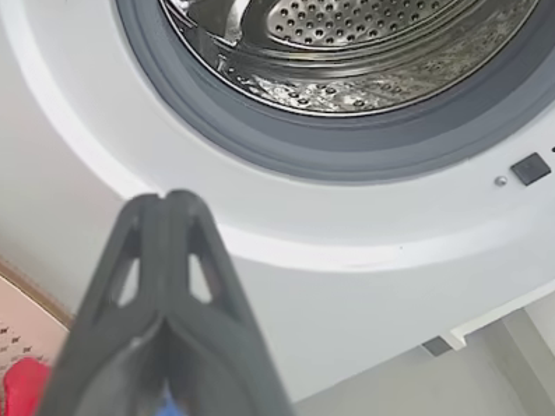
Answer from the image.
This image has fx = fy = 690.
does the surface at <380, 293> sit further than 100 centimeters away from the lens
(Y/N) -> N.
What's the range from the camera to the surface at <333, 119>? Roughly is fine. Answer in a sentence. -> The distance between the camera and the surface at <333, 119> comes out to 56 centimeters.
How far does the surface at <256, 165> sit from the surface at <380, 293>? Roughly is fine. Answer in a sentence. -> Measured in 3D, the distance from the surface at <380, 293> to the surface at <256, 165> is 16 centimeters.
Straight-line distance, the surface at <480, 385> to the surface at <481, 201>? Roughly is fine. Answer in a sentence. -> A string stretched from the surface at <480, 385> to the surface at <481, 201> would measure 116 centimeters.
Tell me how far into the scene the surface at <480, 385> sits, measured from the camera. Roughly is fine. Answer in a sentence. -> Relative to the camera, the surface at <480, 385> sits at a depth of 162 centimeters.
Measure the surface at <59, 187> to the surface at <333, 119>, straight line. Roughly is fine. Answer in a sentence. -> The straight-line distance between the surface at <59, 187> and the surface at <333, 119> is 23 centimeters.
Tell me the distance between the camera and the surface at <151, 60>. Roughly is fine. Answer in a sentence. -> The picture puts the surface at <151, 60> at a depth of 50 centimeters.
